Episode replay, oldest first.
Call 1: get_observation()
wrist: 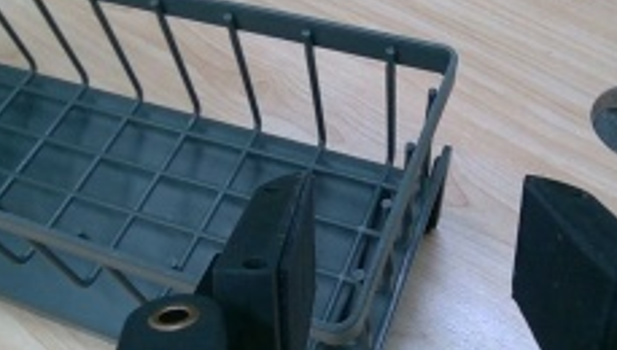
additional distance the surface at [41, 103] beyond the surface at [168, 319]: 19.8cm
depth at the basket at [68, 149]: 25.6cm
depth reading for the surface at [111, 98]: 26.8cm
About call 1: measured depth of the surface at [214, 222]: 21.4cm
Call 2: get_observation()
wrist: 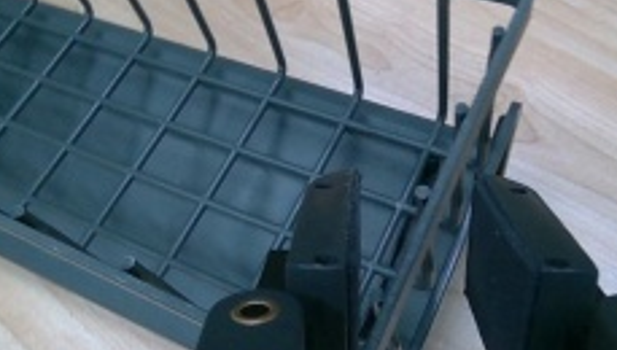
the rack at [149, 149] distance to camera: 22.3cm
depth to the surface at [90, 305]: 21.9cm
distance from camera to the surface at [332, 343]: 7.7cm
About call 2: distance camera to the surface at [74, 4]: 30.3cm
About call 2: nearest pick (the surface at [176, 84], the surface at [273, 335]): the surface at [273, 335]
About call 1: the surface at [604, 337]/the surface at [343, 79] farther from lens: the surface at [343, 79]
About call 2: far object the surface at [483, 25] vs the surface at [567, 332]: the surface at [483, 25]
